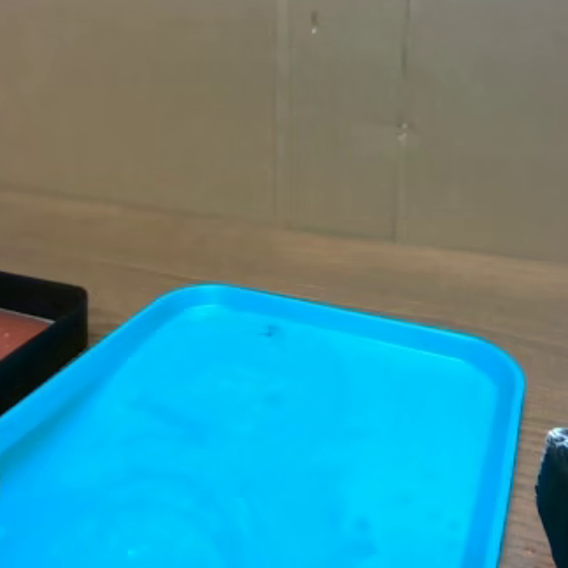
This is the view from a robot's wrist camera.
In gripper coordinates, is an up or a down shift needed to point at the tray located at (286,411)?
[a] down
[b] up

a

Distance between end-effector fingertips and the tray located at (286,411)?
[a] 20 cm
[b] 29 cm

b

